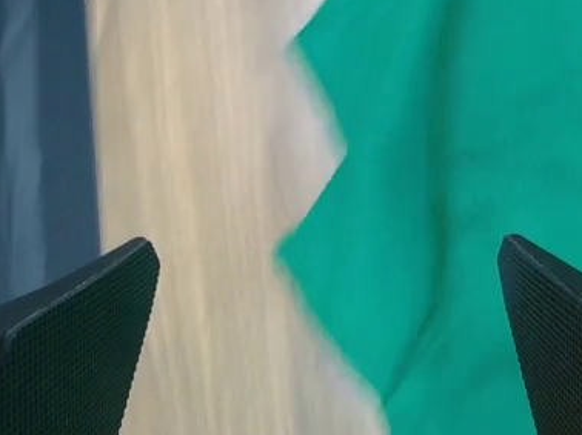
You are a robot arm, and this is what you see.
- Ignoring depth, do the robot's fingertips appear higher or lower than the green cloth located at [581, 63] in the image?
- lower
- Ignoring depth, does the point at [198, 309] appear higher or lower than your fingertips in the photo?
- lower
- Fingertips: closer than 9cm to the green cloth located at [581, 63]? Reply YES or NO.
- NO
